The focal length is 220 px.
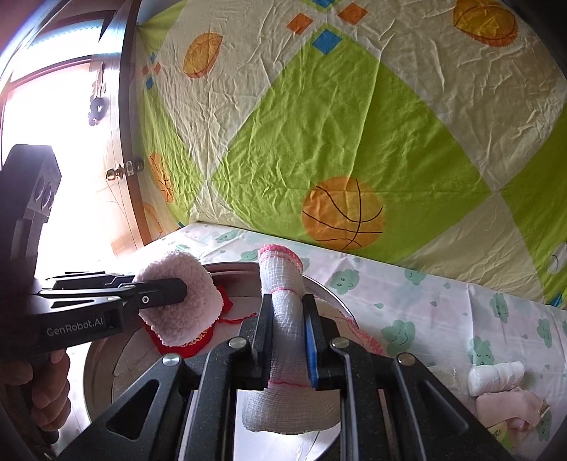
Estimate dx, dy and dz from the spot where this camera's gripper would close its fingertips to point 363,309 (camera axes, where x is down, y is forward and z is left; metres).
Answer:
(0.054, 0.150, -0.105)

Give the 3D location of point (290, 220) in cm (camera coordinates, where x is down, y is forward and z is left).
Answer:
(-4.6, 41.8, -0.8)

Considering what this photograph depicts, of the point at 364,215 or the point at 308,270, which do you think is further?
the point at 308,270

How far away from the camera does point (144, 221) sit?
723 millimetres

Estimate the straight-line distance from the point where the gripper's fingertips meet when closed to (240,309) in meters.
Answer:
0.173

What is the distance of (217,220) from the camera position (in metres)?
0.556

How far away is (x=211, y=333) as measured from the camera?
237mm

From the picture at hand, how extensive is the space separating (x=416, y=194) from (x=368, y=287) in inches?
6.34

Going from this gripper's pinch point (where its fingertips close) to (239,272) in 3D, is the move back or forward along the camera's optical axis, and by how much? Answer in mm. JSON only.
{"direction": "forward", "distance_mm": 156}

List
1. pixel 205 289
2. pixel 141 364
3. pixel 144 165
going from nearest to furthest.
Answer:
pixel 205 289
pixel 141 364
pixel 144 165

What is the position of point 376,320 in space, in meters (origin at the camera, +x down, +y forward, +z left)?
(0.100, 0.255, -0.118)

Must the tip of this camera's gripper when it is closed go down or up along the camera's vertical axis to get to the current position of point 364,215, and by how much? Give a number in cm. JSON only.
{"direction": "up", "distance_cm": 8.2}

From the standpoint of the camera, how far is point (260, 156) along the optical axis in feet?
1.240

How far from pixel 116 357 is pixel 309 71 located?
0.478m

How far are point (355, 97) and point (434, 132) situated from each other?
123 millimetres

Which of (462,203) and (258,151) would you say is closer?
(462,203)

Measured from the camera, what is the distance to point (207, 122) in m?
0.403

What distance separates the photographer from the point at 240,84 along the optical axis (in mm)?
323

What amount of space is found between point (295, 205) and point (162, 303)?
0.303 m

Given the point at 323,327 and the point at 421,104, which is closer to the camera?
the point at 323,327

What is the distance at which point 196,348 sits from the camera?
21.3 cm

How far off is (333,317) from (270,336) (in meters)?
0.060

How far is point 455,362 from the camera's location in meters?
0.168

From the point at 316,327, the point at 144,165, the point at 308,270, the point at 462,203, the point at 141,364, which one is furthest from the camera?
the point at 144,165

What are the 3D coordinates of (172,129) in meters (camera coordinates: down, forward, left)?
(-0.309, 0.468, 0.305)

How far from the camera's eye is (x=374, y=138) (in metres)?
0.264

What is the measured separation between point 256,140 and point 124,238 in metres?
0.909
